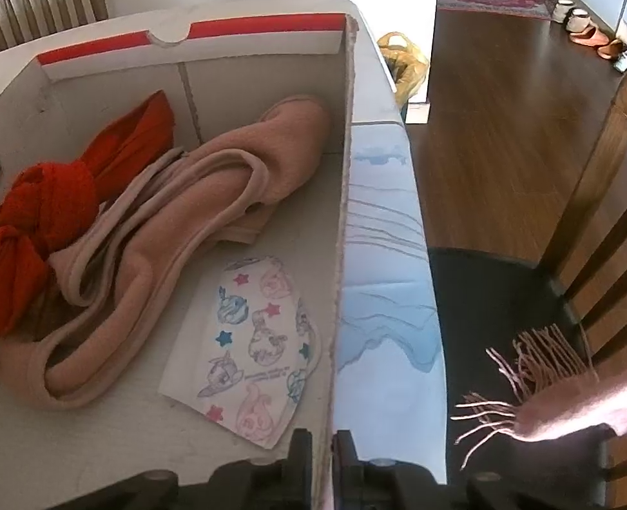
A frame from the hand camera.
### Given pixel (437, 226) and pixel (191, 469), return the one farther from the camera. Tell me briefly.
Pixel (437, 226), by depth.

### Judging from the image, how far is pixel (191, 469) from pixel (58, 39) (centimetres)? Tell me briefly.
Somewhere around 58.8 centimetres.

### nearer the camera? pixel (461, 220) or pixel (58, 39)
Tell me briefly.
Going with pixel (58, 39).

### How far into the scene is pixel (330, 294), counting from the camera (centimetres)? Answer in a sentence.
I'd say 25.7 centimetres.

